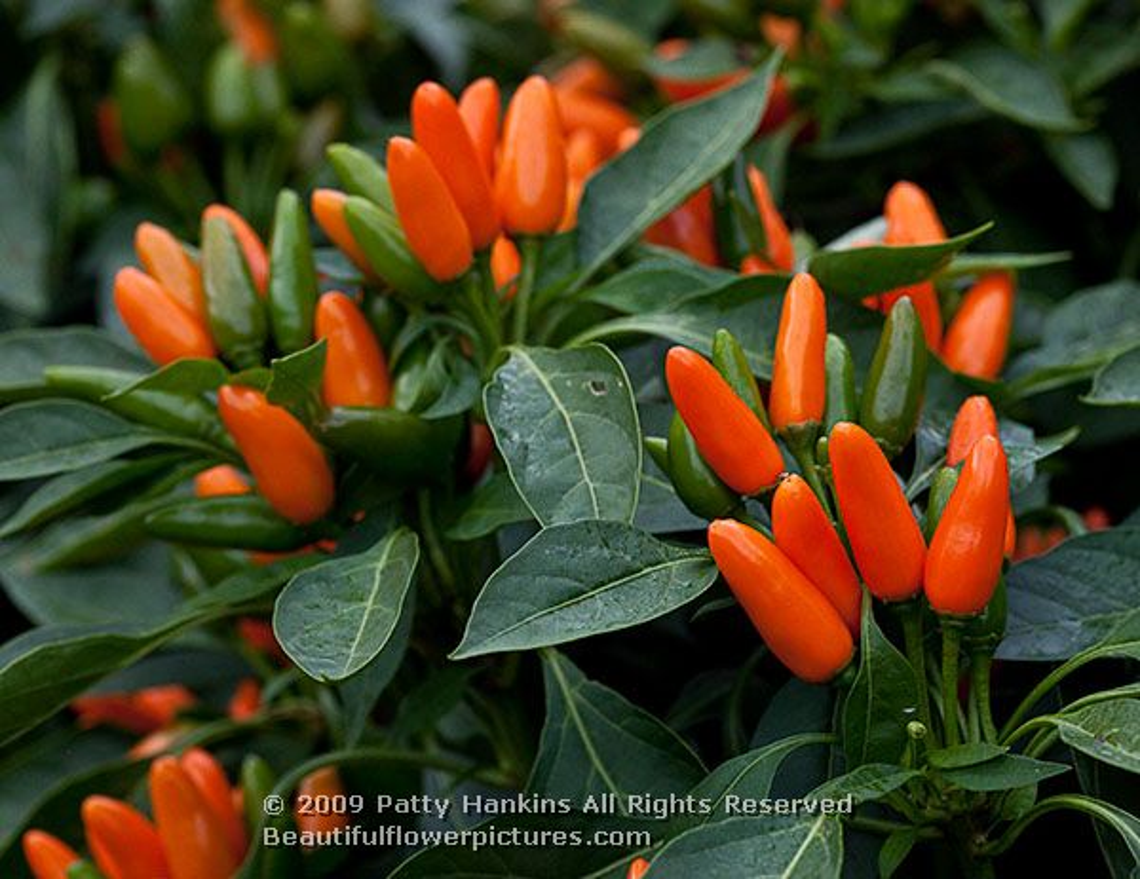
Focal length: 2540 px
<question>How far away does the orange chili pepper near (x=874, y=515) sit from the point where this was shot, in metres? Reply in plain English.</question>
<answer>Looking through the camera, the orange chili pepper near (x=874, y=515) is about 0.562 metres away.</answer>
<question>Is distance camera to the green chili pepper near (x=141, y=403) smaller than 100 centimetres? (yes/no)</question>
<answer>Yes.</answer>
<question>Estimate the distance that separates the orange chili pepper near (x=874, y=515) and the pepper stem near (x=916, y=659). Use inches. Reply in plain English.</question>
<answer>Straight-line distance, the orange chili pepper near (x=874, y=515) to the pepper stem near (x=916, y=659): 1.5 inches.</answer>
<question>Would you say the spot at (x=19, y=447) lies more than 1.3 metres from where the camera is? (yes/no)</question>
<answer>No.</answer>
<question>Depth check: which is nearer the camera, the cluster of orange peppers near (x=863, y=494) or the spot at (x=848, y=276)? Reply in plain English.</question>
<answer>The cluster of orange peppers near (x=863, y=494) and the spot at (x=848, y=276) differ in depth, and the closer of them is the cluster of orange peppers near (x=863, y=494).</answer>
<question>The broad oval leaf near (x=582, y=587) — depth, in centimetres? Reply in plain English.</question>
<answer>From where the picture was taken, the broad oval leaf near (x=582, y=587) is about 56.8 centimetres away.</answer>
